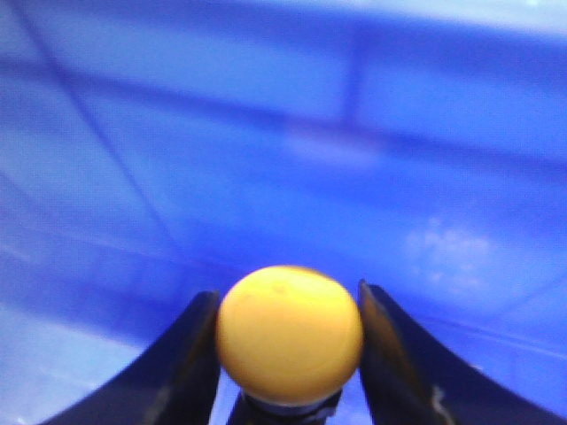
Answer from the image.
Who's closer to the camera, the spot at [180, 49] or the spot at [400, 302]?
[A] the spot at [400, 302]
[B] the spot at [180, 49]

[B]

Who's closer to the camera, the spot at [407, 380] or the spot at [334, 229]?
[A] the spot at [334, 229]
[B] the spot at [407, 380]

[B]

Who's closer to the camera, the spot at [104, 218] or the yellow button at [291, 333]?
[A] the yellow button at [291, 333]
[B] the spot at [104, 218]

[A]

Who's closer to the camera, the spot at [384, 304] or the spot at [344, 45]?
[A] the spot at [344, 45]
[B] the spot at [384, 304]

[A]

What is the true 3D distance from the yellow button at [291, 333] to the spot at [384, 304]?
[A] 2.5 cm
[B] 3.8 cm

[A]

